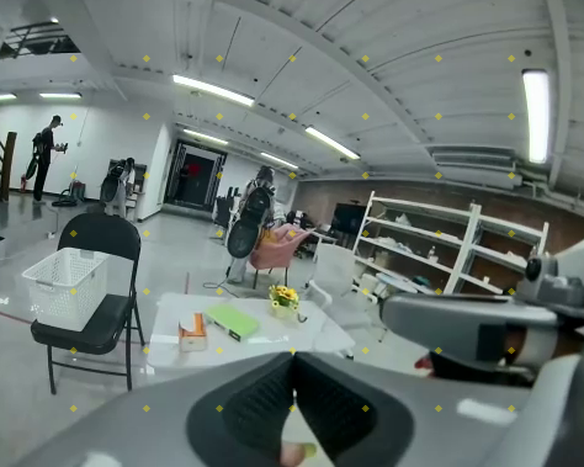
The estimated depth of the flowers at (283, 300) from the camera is 95 cm.
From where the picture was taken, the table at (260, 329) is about 82 cm away.
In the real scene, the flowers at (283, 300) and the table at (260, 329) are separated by 20 cm, point to point.
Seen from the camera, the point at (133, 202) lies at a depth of 317 cm.
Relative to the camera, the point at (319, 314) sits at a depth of 114 cm.
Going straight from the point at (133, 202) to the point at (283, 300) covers 403 cm.
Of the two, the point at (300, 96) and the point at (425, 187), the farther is the point at (425, 187).
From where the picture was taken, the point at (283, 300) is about 95 cm away.
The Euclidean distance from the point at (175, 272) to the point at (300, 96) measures 316 cm.
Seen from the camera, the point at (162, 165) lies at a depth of 436 cm.
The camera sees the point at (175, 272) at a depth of 197 cm.
